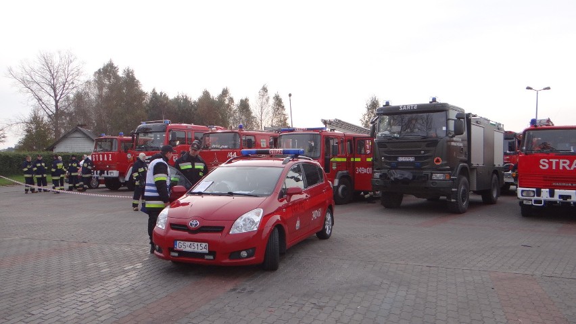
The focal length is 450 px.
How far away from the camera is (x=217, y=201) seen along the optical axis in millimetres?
6520

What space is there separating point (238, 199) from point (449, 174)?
308 inches

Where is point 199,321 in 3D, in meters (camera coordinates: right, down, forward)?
(-0.88, 1.59, 4.52)

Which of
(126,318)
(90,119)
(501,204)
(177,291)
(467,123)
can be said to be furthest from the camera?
(90,119)

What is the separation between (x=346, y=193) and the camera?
1572cm

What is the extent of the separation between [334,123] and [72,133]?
4268cm

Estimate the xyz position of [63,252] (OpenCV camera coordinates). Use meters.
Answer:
(-3.83, 1.55, 7.74)

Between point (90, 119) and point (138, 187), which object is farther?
point (90, 119)

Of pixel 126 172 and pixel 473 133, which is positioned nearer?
pixel 473 133

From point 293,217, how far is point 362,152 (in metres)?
9.68

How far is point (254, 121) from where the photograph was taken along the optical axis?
51.3 m

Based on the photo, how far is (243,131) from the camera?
17875mm

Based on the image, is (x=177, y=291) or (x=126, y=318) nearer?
(x=126, y=318)

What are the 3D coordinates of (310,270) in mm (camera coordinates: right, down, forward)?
(322, 1539, 6441)

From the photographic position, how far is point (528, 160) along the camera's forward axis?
38.2ft

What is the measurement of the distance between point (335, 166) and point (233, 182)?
8.27 meters

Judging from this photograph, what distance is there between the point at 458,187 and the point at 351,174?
4157mm

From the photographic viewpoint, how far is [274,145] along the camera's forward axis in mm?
16859

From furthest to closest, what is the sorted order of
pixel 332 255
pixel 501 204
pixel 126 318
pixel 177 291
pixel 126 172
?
pixel 126 172, pixel 501 204, pixel 332 255, pixel 177 291, pixel 126 318

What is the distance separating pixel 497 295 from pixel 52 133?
5159cm

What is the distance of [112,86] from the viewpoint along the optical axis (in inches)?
2520

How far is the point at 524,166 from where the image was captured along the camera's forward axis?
1170 cm

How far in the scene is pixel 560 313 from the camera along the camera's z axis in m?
4.78
